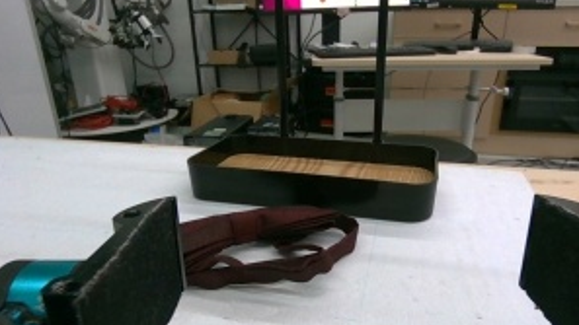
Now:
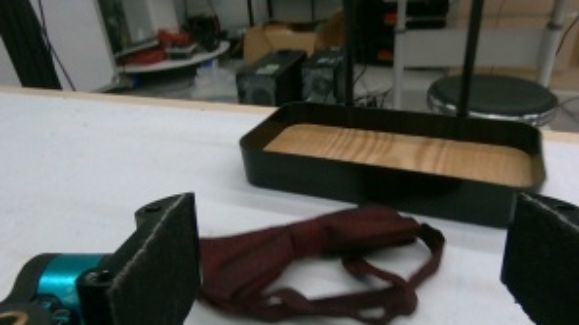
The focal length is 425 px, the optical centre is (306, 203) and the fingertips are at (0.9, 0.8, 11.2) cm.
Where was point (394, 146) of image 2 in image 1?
[323, 168]
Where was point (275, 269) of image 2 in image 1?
[217, 246]
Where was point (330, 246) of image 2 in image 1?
[263, 230]
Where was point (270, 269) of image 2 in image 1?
[212, 243]
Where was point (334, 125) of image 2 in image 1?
[271, 154]
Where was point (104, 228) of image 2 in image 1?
[60, 232]
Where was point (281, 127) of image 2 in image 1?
[225, 156]
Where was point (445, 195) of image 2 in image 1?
[363, 202]
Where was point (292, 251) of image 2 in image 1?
[231, 233]
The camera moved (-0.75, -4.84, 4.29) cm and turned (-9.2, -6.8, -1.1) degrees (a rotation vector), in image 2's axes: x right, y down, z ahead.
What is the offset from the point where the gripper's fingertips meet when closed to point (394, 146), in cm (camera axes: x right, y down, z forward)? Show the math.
In image 1: (323, 168)
Lens distortion: small
With the camera's turn undone = (323, 168) rotated by (9.2, 6.8, 1.1) degrees = (377, 98)
Disparity in y = 98 - 146 = -48 px
Pixels from centre = 98 - 203 = -105 px
Depth = (focal length * move down - pixels from centre * move ahead) / disparity = (425 * (-4.84) - (-105) * 4.29) / (-48) = (-2057 - (-450.45)) / (-48) = -1606.55 / (-48) = 33.5 cm
Right of the camera = (x - centre x) * depth / focal length = (394 - 306) * 33.5 / 425 = 6.9 cm
Down from the camera = (y - centre y) * depth / focal length = (146 - 203) * 33.5 / 425 = -4.5 cm
Offset = (right, down, depth) - fingertips = (6.9, -4.5, 33.5) - (0.9, 0.8, 11.2) = (6.0, -5.3, 22.3) cm
Between the fingers? no
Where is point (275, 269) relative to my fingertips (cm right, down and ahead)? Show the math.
In image 1: (217, 246)
Lens distortion: small
With the camera's turn undone = (217, 246) rotated by (9.2, 6.8, 1.1) degrees = (269, 176)
Disparity in y = 176 - 269 = -93 px
Pixels from centre = 176 - 203 = -27 px
Depth = (focal length * move down - pixels from centre * move ahead) / disparity = (425 * (-4.84) - (-27) * 4.29) / (-93) = (-2057 - (-115.83)) / (-93) = -1941.17 / (-93) = 20.9 cm
Right of the camera = (x - centre x) * depth / focal length = (275 - 306) * 20.9 / 425 = -1.5 cm
Down from the camera = (y - centre y) * depth / focal length = (269 - 203) * 20.9 / 425 = 3.2 cm
Offset = (right, down, depth) - fingertips = (-1.5, 3.2, 20.9) - (0.9, 0.8, 11.2) = (-2.4, 2.4, 9.7) cm
Between the fingers? no
